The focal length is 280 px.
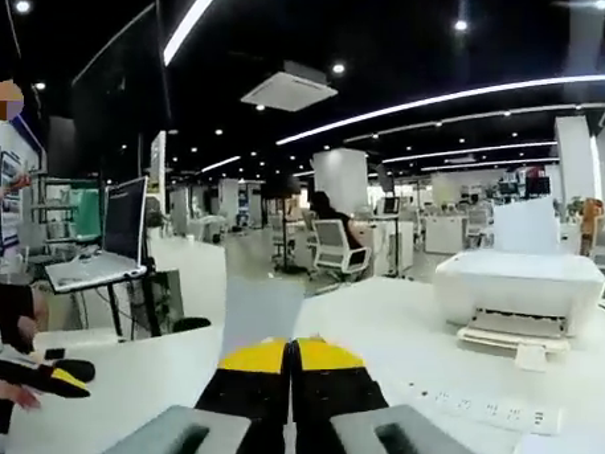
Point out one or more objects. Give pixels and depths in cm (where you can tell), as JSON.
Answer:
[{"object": "white printer", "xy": [523, 290], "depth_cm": 44.0}, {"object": "white power strip", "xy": [487, 413], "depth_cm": 25.9}, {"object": "laptop", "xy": [110, 244], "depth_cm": 76.0}, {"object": "sheet", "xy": [262, 309]}, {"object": "table", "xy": [158, 403], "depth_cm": 32.5}]

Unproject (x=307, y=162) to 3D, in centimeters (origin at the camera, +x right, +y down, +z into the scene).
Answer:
(11.5, -134.0, 566.4)

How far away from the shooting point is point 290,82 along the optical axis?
2898 mm

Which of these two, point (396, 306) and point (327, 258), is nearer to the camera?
point (396, 306)

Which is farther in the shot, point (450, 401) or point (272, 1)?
point (272, 1)

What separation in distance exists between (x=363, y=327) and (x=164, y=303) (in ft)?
5.683

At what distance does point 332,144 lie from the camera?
18.601ft

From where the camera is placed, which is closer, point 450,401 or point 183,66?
point 450,401

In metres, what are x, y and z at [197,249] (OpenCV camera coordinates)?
(-0.811, 0.181, 2.061)

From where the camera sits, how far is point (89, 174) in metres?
1.252

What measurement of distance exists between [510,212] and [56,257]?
509.4cm

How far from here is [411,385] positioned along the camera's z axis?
14.81 inches

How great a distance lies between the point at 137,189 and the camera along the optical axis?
2.170 ft

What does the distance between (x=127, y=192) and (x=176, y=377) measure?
0.556 metres

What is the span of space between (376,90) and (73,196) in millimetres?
5155

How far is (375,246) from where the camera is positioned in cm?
342.5

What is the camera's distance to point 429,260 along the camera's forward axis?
4.730m

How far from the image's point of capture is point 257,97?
3270 mm
